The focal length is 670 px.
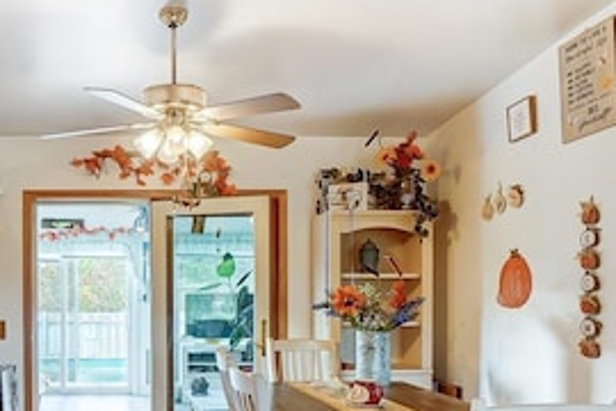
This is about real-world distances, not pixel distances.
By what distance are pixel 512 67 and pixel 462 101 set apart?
1.75ft

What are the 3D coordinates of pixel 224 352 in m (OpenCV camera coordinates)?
(-0.35, 0.62, 2.76)

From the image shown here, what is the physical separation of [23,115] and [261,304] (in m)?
1.96

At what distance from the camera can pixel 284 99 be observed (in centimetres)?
261

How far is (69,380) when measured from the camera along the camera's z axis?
8045 mm

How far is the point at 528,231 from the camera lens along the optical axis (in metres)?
3.84

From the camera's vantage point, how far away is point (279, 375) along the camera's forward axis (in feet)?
12.2

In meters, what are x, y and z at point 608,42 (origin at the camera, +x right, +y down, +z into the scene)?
(1.18, -0.64, 3.27)

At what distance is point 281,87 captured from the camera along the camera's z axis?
3821 mm

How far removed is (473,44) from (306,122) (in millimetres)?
1264

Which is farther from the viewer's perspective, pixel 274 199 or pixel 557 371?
pixel 274 199

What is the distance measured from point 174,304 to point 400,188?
1.63m

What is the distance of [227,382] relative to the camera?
2680mm

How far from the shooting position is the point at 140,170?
4008mm

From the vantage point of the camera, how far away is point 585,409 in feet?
6.18

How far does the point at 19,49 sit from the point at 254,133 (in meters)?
1.17

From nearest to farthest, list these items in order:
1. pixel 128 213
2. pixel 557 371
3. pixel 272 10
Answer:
pixel 272 10 < pixel 557 371 < pixel 128 213

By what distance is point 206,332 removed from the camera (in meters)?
4.51

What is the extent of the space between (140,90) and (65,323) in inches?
217

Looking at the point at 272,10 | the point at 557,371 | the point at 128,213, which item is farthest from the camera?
the point at 128,213

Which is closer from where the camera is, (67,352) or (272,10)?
(272,10)

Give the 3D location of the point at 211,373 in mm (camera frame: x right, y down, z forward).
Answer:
(-669, 1159, 4502)

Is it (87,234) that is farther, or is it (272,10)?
(87,234)
